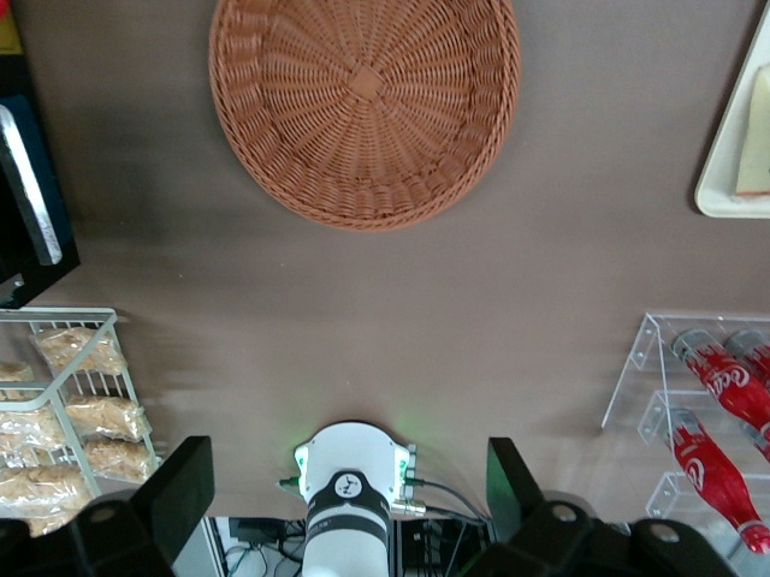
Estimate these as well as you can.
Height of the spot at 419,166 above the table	1.6 cm
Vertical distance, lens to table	53.3 cm
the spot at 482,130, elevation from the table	4.1 cm
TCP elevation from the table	41.9 cm
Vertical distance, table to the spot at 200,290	0.0 cm
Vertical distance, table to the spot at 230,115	4.5 cm
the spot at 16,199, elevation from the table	11.4 cm
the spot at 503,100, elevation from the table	5.3 cm
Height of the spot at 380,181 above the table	1.5 cm
